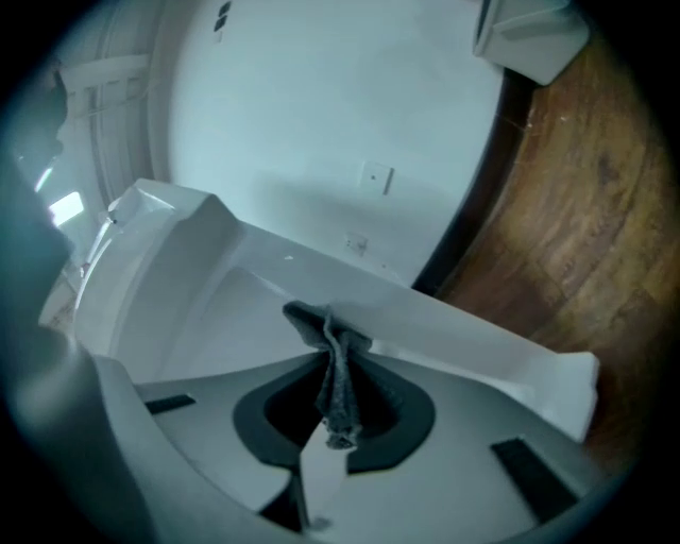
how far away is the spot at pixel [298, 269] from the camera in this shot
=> 12.0 centimeters.
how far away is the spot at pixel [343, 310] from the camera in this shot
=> 11.6 centimeters.
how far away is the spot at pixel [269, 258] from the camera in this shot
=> 12.5 centimeters.
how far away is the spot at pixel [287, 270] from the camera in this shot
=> 12.0 centimeters.
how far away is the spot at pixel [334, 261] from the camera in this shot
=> 12.1 centimeters.
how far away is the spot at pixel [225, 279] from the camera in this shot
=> 12.5 centimeters.
